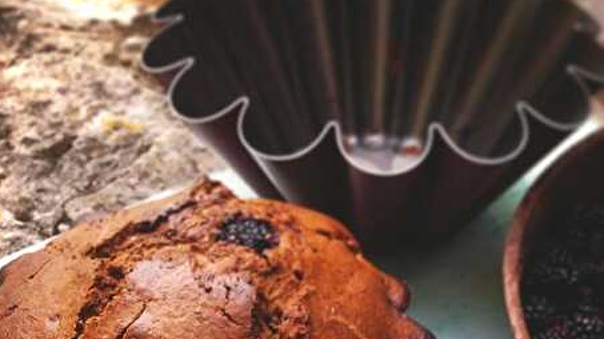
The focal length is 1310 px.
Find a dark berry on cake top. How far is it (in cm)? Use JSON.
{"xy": [248, 232], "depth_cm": 43.7}
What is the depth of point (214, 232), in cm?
43.4
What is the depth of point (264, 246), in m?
0.434
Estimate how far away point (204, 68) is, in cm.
55.0
